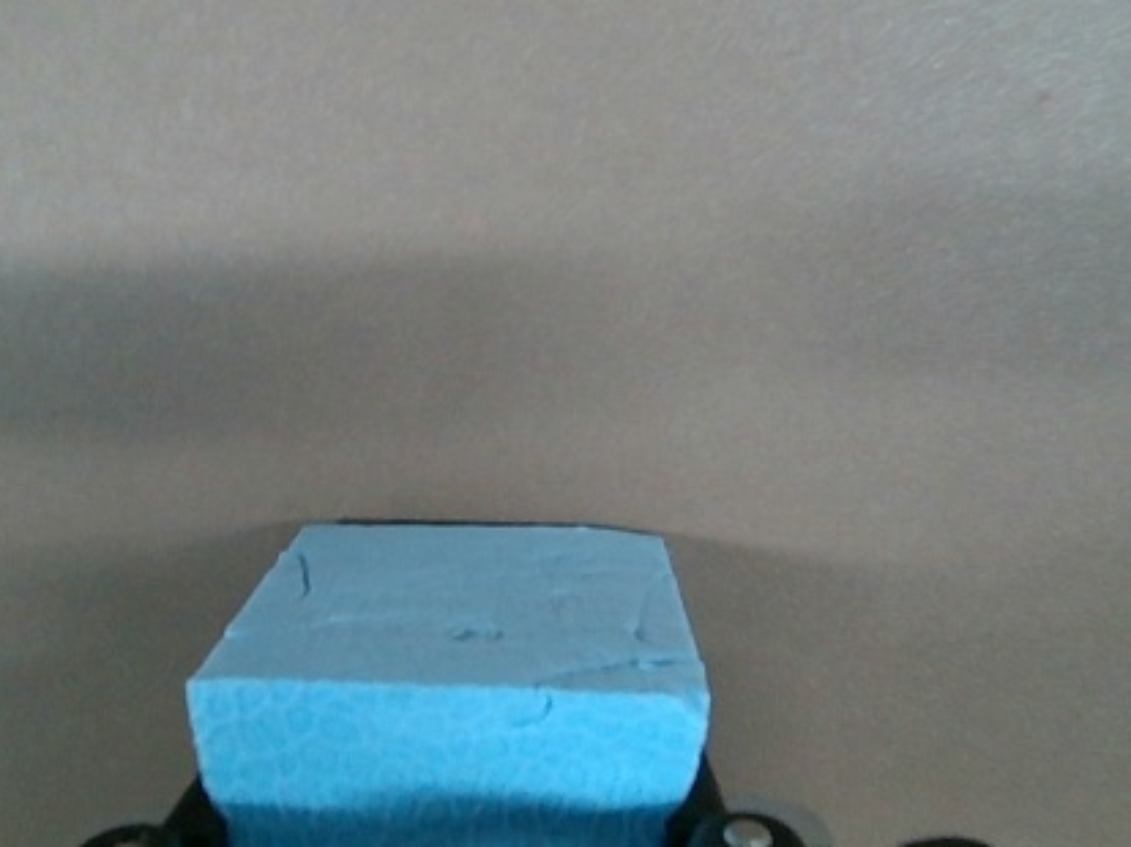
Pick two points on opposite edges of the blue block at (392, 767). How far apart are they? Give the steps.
Physical size ~ 5.8 cm
Opposite edges: (200, 767), (697, 767)
Apparent size = 697 - 200 = 497 px
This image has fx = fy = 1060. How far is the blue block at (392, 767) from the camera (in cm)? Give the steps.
Distance from the camera = focal length * physical size / apparent size = 1060 * 5.8 / 497 = 12.4 cm
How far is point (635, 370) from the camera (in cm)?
16.8
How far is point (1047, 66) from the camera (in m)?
0.155
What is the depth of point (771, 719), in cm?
17.5
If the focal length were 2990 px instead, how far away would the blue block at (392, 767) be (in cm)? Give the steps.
Distance from the camera = focal length * physical size / apparent size = 2990 * 5.8 / 497 = 34.9 cm
